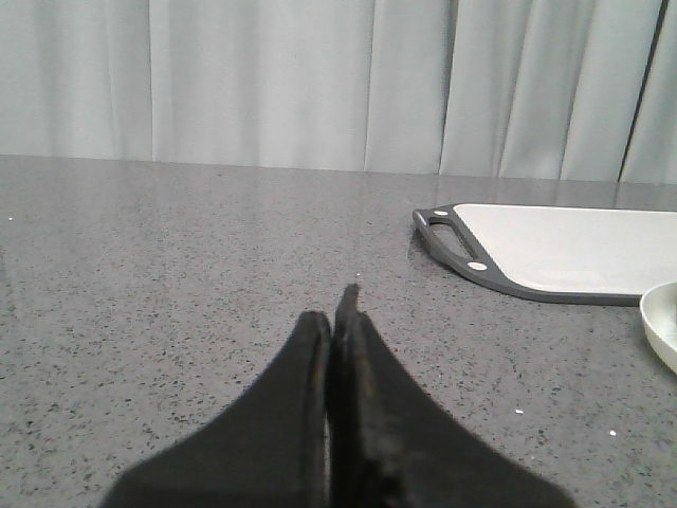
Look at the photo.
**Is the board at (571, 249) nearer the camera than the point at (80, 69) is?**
Yes

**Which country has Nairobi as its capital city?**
Kenya

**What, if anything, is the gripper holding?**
Nothing visible

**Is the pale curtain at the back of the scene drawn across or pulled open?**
The curtain is drawn across, hanging in vertical folds.

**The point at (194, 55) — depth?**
717 mm

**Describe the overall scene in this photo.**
A speckled grey surface stretches back to a pale, pleated curtain. On the right lies a flat white board with dark grey edging and a handle, and part of a round white item shows at the right edge. Dark gripper fingers reach in from the bottom of the view.

